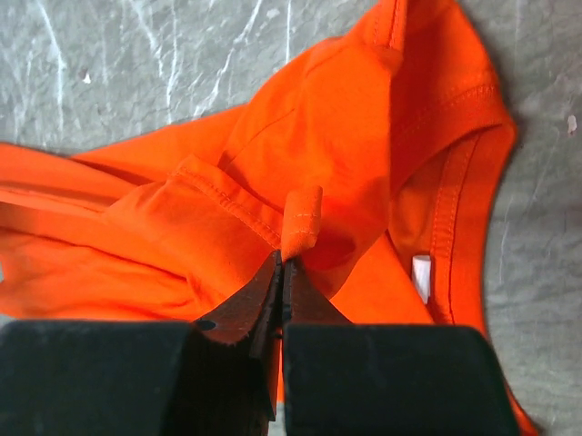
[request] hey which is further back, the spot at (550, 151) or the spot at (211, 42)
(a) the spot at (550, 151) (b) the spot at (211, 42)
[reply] (b) the spot at (211, 42)
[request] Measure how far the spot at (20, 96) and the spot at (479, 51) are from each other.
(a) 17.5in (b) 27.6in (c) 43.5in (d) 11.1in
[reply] (a) 17.5in
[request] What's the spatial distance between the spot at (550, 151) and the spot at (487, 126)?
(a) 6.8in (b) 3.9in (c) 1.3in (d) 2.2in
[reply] (c) 1.3in
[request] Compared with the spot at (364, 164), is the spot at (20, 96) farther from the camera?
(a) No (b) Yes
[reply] (b) Yes
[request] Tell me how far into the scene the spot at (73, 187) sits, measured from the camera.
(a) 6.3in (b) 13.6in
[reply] (b) 13.6in
